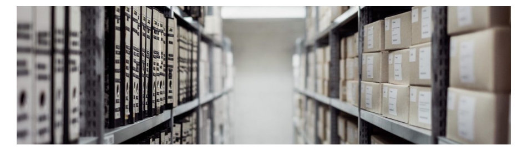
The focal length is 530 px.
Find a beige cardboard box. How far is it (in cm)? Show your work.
Location: (477, 116)
Endpoints: (446, 110), (507, 124)
Apparent size = sqrt((507 - 446)^2 + (124 - 110)^2) = 63 px
True size: about 27.0 cm
Depth = focal length * true size / apparent size = 530 * 27.0 / 63 = 227.1 cm
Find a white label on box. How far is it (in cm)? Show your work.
Location: (466, 117)
Endpoints: (466, 96), (466, 139)
Apparent size = 139 - 96 = 43 px
True size: about 18.8 cm
Depth = focal length * true size / apparent size = 530 * 18.8 / 43 = 231.7 cm
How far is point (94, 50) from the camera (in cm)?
232.8
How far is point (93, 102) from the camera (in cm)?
236.1
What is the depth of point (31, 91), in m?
2.009
